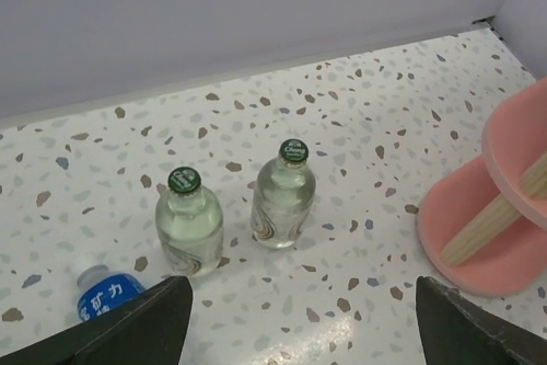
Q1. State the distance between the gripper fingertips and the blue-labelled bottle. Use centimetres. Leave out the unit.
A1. 33

